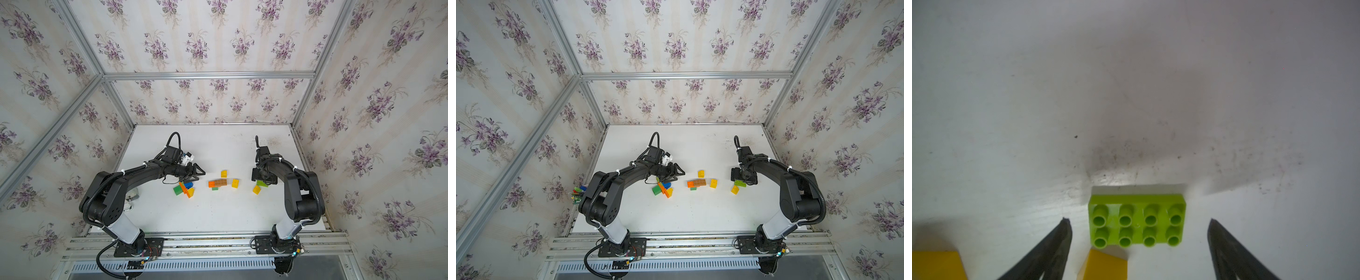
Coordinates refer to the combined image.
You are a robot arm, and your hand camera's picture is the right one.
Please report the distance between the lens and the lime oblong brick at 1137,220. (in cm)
10.5 cm
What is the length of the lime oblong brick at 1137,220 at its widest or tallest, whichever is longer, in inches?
2.4 in
